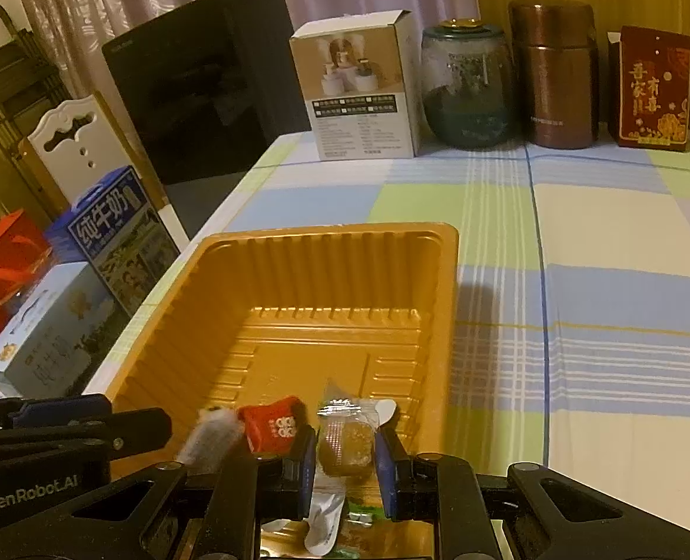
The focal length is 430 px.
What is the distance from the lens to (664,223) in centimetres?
36.0

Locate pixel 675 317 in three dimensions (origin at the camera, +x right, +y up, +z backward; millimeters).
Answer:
(260, -21, -275)

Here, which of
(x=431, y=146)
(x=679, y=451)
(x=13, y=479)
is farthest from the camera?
(x=431, y=146)

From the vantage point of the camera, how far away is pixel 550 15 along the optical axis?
1.360ft

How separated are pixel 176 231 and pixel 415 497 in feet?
3.387

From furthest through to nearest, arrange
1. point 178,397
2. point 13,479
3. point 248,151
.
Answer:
point 248,151
point 178,397
point 13,479

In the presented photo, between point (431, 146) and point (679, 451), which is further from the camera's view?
point (431, 146)

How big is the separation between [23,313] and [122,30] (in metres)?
1.410

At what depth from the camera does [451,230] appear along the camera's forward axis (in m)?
0.310

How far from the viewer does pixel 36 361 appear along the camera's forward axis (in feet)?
1.993

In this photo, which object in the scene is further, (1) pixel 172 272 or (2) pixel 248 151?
(2) pixel 248 151

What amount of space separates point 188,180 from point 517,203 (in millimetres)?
744

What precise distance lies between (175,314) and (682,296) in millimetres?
409

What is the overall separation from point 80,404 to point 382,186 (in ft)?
1.363

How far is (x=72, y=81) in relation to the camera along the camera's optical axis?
5.585 feet

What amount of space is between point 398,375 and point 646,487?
0.606 feet

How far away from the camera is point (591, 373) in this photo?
26.3 centimetres

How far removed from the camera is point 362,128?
1.805ft

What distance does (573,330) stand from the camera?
295 mm

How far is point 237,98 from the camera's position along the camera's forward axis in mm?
777

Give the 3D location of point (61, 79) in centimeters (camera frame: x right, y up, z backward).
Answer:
(-140.0, 105.9, -170.9)

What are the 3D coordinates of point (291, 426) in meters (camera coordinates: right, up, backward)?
(-0.033, -0.090, -0.259)
